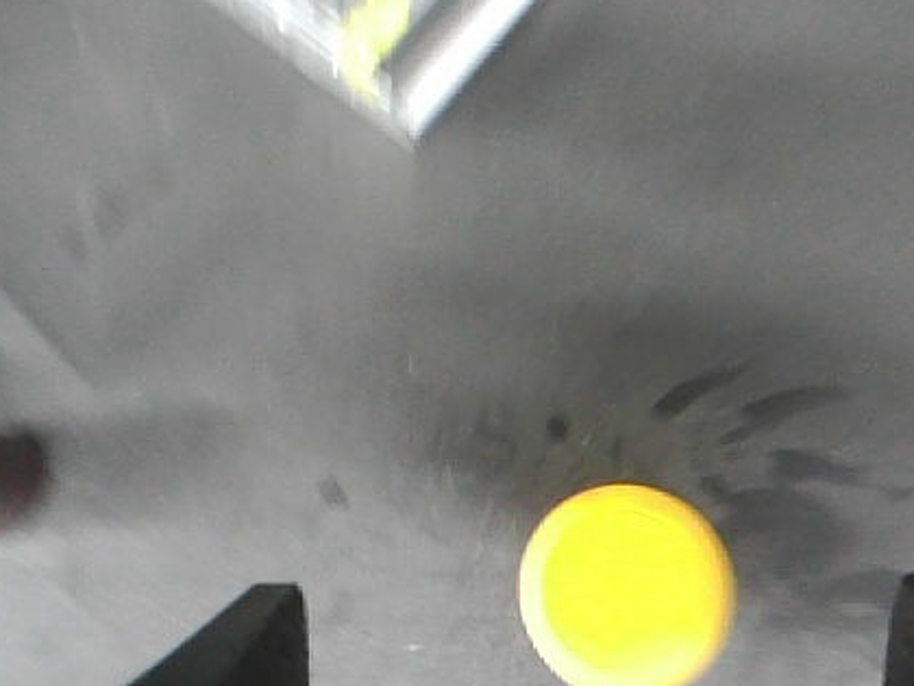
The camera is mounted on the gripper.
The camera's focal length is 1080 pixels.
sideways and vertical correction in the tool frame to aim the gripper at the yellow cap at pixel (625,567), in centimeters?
Move 0.6 centimeters right and 2.9 centimeters down.

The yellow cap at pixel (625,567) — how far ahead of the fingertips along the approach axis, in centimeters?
7.0 centimeters in the pointing direction.

